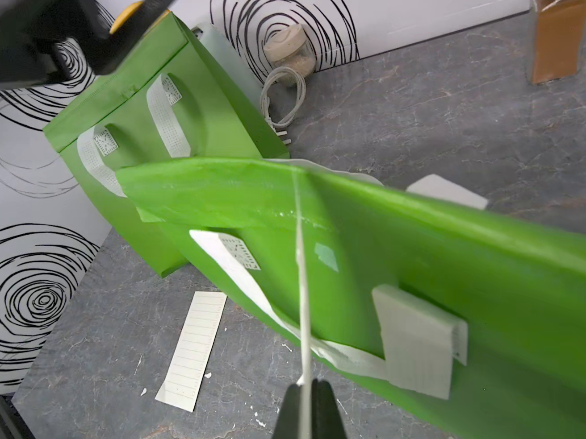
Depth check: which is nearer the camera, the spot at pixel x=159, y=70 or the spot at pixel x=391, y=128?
spot at pixel x=159, y=70
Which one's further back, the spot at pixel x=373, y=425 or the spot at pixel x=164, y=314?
spot at pixel x=164, y=314
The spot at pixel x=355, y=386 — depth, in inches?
11.0
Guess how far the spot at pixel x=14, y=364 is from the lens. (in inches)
25.7
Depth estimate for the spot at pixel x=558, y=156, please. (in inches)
11.0
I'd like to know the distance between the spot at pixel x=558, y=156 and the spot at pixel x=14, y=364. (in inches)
38.7
